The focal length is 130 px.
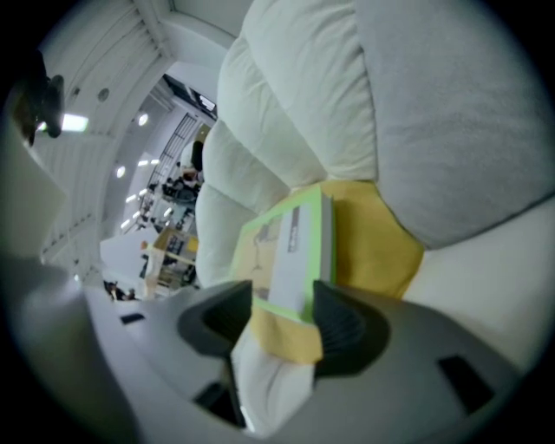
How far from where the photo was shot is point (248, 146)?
0.310 meters

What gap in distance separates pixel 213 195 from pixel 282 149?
29.2cm

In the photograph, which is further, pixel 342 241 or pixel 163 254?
pixel 163 254

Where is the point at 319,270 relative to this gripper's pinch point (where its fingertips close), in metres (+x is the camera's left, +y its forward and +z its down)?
(-0.048, 0.021, 0.001)

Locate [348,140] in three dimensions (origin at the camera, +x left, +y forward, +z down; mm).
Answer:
(-93, 151, -107)

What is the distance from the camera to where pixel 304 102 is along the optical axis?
0.474 feet

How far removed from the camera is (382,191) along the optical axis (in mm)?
148

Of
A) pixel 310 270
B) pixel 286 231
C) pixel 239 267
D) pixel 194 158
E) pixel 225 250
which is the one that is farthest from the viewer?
pixel 194 158

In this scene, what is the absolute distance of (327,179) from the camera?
0.901 feet

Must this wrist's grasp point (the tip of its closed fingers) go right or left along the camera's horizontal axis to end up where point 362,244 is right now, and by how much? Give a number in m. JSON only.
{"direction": "right", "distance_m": 0.105}

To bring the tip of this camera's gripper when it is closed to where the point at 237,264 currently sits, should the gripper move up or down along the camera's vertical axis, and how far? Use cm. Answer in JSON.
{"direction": "down", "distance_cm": 4.9}

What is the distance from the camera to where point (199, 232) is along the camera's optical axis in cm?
40.4

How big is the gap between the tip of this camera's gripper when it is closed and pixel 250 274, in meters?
0.122

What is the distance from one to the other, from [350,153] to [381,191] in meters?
0.070

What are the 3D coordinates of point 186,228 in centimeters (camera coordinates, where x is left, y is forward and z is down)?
(251.8, 308.6, 27.6)

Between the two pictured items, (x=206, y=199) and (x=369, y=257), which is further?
(x=206, y=199)

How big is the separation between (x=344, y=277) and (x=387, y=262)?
0.166 ft

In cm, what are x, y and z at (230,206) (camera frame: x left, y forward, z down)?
(16.1, 40.5, -3.7)

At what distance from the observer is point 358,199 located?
0.571ft

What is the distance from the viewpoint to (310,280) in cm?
12.9

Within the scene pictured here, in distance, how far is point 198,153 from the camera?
7.113ft

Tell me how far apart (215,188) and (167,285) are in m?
3.839

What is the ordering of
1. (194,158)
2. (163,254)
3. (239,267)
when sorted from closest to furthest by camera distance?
(239,267), (163,254), (194,158)

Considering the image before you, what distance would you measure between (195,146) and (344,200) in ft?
9.538

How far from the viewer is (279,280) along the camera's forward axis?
151 millimetres

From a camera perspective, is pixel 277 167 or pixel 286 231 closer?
pixel 286 231

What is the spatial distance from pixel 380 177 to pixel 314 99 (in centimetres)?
13.8
